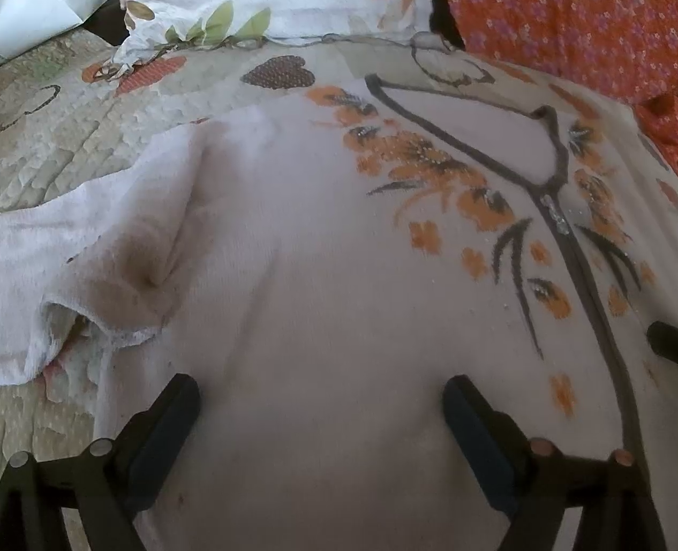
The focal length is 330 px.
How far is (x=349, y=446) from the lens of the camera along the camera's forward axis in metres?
0.10

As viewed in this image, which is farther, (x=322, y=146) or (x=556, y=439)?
(x=322, y=146)

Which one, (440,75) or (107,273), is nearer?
(107,273)

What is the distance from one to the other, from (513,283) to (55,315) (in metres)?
0.19

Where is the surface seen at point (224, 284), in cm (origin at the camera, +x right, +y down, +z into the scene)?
(-4.8, 0.3, 13.3)

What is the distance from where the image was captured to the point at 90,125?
0.729ft

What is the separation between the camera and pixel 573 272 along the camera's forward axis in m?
0.15

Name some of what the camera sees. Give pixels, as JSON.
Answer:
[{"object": "quilted bedcover", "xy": [57, 125]}]

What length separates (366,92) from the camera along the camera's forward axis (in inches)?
9.65

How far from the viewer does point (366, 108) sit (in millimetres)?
229

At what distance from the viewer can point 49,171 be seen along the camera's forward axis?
18.1cm

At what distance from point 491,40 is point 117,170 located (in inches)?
22.03

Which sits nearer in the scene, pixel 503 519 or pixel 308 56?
pixel 503 519

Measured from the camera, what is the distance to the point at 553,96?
0.32 m

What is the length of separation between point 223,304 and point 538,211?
181 mm

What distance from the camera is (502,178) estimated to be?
186mm

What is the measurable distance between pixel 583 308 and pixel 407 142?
147 millimetres

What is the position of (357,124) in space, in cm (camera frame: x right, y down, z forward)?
(1.4, -10.6, 21.4)
